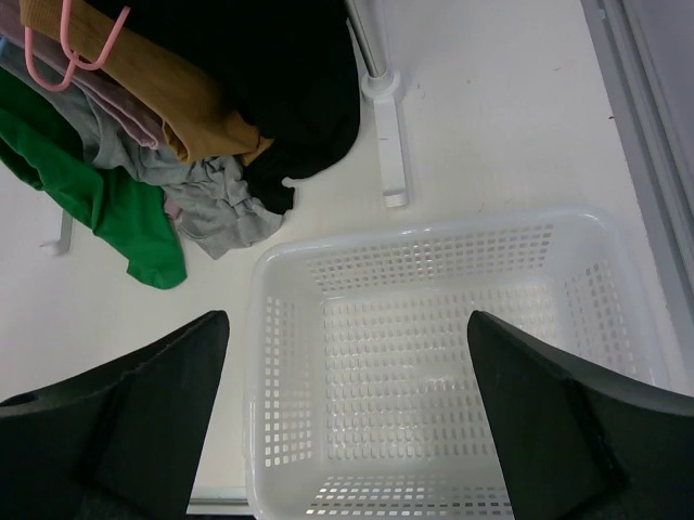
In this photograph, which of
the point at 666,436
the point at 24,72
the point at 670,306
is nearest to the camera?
the point at 666,436

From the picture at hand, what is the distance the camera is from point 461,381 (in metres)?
0.455

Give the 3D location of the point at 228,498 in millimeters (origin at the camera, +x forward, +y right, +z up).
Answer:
(479, -140, -267)

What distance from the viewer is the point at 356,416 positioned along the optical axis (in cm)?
47.1

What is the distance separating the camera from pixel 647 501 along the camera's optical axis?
0.064 m

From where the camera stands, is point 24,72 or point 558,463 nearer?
point 558,463

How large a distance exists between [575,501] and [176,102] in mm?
453

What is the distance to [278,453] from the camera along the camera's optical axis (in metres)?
0.403

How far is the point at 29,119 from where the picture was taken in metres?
0.448

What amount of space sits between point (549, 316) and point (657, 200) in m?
0.195

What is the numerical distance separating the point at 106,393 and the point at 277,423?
35.9 centimetres

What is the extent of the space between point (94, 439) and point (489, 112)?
57.2 cm

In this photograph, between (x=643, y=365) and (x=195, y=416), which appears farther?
(x=643, y=365)

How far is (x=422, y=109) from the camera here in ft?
1.868

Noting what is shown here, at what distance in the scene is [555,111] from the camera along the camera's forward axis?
0.528 m

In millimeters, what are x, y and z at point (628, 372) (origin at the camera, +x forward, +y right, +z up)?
(348, 229, -89)

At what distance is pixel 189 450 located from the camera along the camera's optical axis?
11.5cm

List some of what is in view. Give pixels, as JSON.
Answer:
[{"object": "pink hanger", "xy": [93, 66]}]
